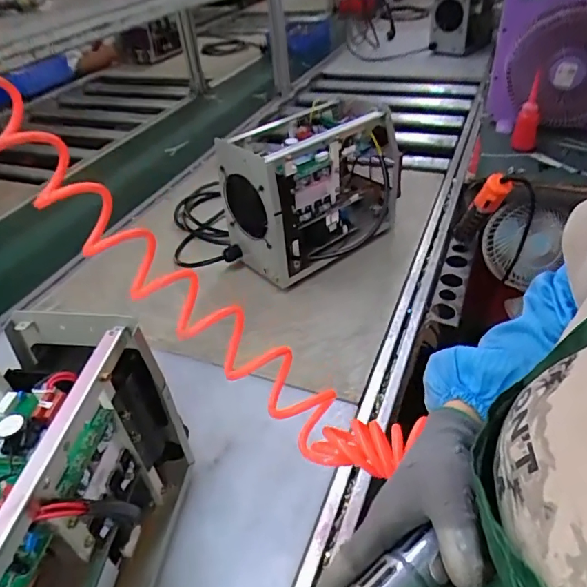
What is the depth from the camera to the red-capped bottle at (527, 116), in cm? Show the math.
Edge pixels: (537, 71), (523, 152)
True size across the line of sight ≈ 17.9 cm
Size in pixels = √((537 − 523)² + (152 − 71)²) = 82 px
Focal length ≈ 480 px
Depth = focal length × true size / size in pixels = 480 × 17.9 / 82 = 104.8 cm
